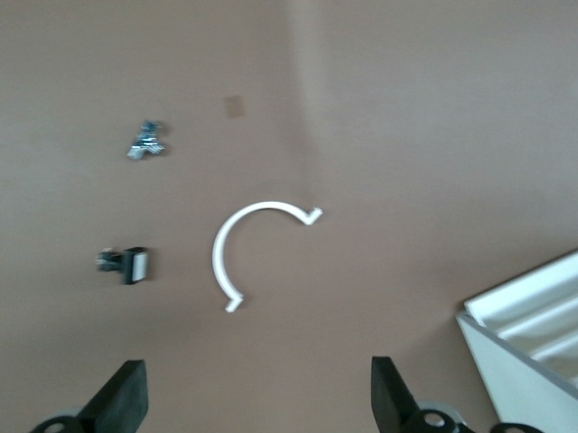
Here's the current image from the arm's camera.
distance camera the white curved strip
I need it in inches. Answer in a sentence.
The camera is 21.8 in from the white curved strip.

